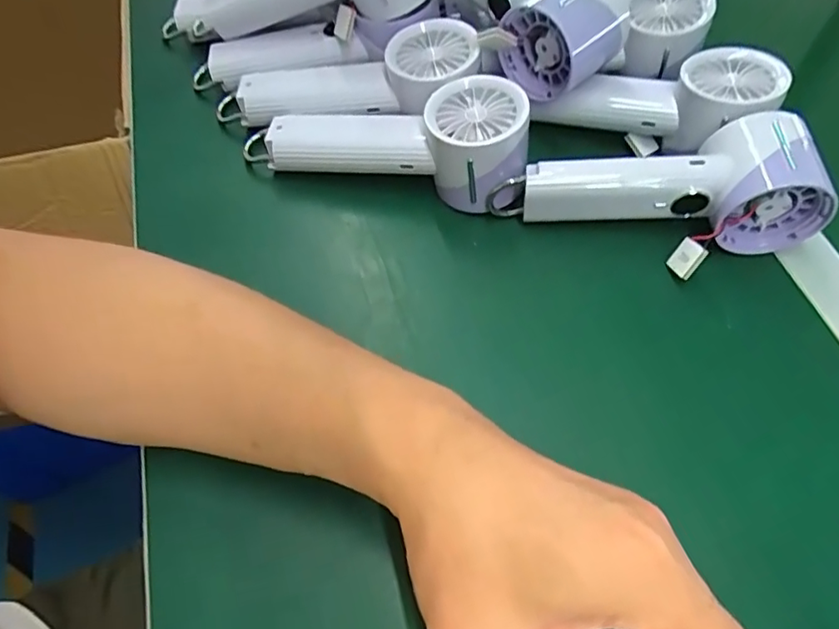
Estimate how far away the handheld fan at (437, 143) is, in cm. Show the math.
Edges: (263, 140), (528, 140)
Physical span ≈ 17.9 cm
Apparent span = 528 − 263 = 265 px
Focal length ≈ 560 px
Depth = focal length × physical span ÷ apparent span = 560 × 17.9 ÷ 265 = 37.8 cm
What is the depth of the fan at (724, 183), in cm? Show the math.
Edges: (523, 221), (819, 154)
Physical span ≈ 18.3 cm
Apparent span = √((819 − 523)² + (221 − 154)²) = 303 px
Depth = focal length × physical span ÷ apparent span = 560 × 18.3 ÷ 303 = 33.8 cm
